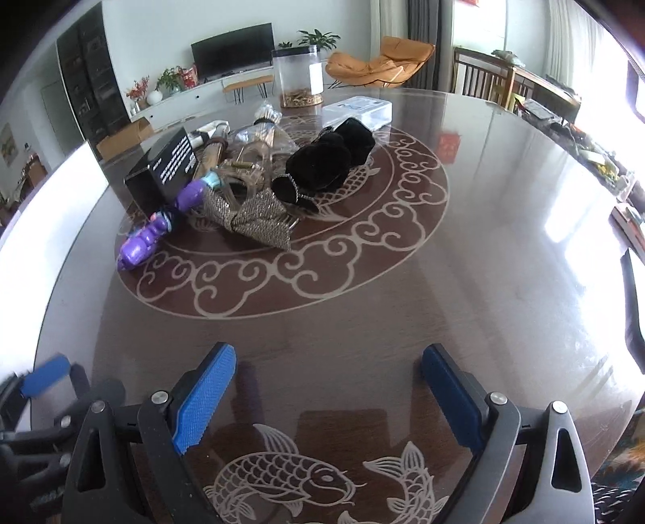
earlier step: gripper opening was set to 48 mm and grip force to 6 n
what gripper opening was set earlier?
48 mm
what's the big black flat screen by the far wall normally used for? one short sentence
it's normally used for watching shows and videos.
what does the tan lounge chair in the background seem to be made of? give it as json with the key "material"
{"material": "leather"}
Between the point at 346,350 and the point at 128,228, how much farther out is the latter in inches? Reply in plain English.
Seen from the camera, the point at 128,228 lies further off than the point at 346,350 by about 3.1 inches.
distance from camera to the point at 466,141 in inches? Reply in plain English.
The point at 466,141 lies at roughly 10.5 inches from the camera.
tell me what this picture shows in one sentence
a glossy round table with fish and scroll patterns has a pile of small items on it, with blue-padded grippers in front and a living room behind.
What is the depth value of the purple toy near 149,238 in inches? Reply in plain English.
The camera is separated from the purple toy near 149,238 by 5.7 inches.
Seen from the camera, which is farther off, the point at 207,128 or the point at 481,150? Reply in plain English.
Of the point at 207,128 and the point at 481,150, the more distant from the viewpoint is the point at 207,128.
